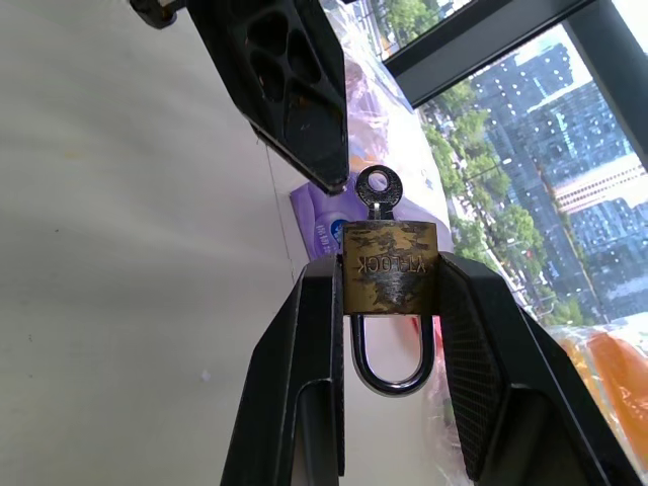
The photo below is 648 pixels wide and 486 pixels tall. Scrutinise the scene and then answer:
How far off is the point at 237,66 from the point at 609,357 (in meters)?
0.391

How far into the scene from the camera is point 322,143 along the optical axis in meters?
0.109

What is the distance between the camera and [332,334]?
0.067 m

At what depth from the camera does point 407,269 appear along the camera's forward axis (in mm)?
99

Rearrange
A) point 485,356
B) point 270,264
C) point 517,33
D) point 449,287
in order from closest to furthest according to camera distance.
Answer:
point 485,356 < point 449,287 < point 270,264 < point 517,33

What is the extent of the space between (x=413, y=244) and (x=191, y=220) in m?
0.186

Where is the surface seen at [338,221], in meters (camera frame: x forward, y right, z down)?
(0.313, 0.015, -0.017)

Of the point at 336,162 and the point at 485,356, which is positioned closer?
the point at 485,356

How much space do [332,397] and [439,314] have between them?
0.045 meters

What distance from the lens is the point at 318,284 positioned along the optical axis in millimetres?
81

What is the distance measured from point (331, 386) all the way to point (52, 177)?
0.193m

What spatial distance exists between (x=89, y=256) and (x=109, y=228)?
0.021m

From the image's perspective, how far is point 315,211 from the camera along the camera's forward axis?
31.5 cm

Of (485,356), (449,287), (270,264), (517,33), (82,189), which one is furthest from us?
(517,33)

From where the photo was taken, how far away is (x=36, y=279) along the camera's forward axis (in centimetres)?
16.6

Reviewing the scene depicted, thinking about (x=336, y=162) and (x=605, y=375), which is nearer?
(x=336, y=162)

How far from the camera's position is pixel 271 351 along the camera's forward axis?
2.60 inches

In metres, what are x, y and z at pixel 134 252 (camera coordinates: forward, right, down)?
(0.208, -0.097, 0.005)

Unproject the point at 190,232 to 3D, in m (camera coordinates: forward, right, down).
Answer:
(0.248, -0.079, -0.007)

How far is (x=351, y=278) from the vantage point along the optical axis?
9.8 cm

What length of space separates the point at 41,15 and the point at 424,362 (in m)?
0.281

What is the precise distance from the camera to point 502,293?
0.073 m

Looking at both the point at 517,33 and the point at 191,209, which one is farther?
the point at 517,33
